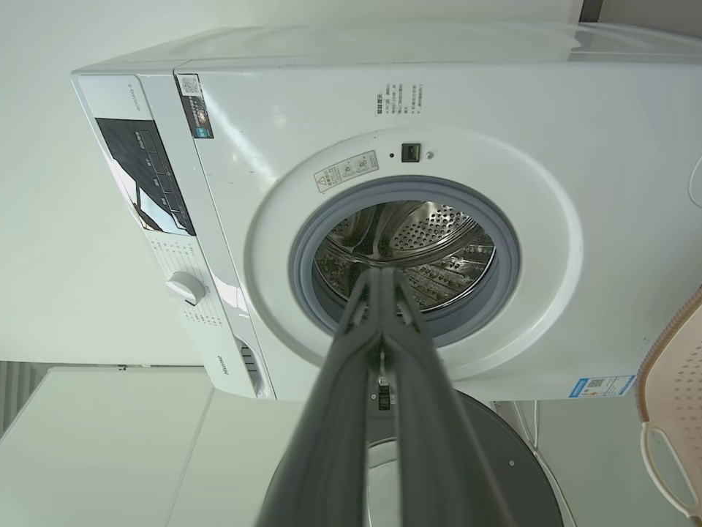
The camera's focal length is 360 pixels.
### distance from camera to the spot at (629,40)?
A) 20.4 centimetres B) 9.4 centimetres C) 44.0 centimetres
C)

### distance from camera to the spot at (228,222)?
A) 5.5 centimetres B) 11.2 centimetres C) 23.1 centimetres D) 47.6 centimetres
D)

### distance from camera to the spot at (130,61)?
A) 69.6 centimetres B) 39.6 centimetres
B)

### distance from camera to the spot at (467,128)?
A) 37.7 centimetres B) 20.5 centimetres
A)

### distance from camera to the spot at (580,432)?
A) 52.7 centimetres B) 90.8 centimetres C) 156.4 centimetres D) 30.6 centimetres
B)

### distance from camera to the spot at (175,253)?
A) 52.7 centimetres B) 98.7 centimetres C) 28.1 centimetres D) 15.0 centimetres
A)

